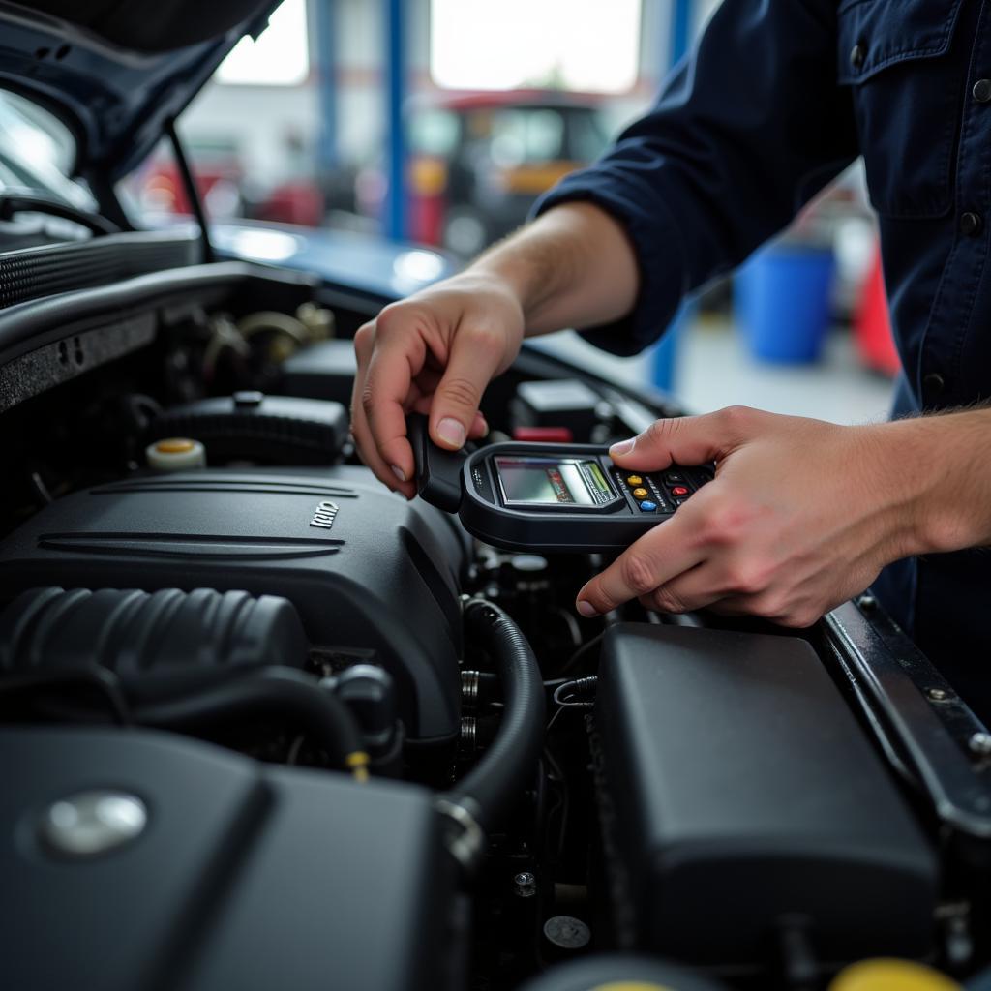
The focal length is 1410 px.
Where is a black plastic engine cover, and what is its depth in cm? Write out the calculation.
Pixel: (750, 802)
Edge pixels: (605, 639), (893, 954)
Apparent span = √((893 − 605)² + (954 − 639)²) = 427 px
Real span ≈ 30.8 cm
Depth = focal length × real span / apparent span = 1410 × 30.8 / 427 = 101.7 cm
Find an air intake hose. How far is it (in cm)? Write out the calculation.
Pixel: (508, 741)
Edge pixels: (470, 866), (514, 624)
Apparent span = √((514 − 470)² + (866 − 624)²) = 246 px
Real span ≈ 20.5 cm
Depth = focal length × real span / apparent span = 1410 × 20.5 / 246 = 117.5 cm
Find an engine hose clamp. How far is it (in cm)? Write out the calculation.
Pixel: (465, 831)
Edge pixels: (449, 798), (473, 867)
Apparent span = √((473 − 449)² + (867 − 798)²) = 73 px
Real span ≈ 5.5 cm
Depth = focal length × real span / apparent span = 1410 × 5.5 / 73 = 106.2 cm
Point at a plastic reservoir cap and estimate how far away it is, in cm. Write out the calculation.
Pixel: (175, 454)
Edge pixels: (145, 456), (205, 453)
Apparent span = √((205 − 145)² + (456 − 453)²) = 60 px
Real span ≈ 6.8 cm
Depth = focal length × real span / apparent span = 1410 × 6.8 / 60 = 159.8 cm
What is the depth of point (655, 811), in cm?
100.7
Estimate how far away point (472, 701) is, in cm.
130.0
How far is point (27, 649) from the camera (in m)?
1.135
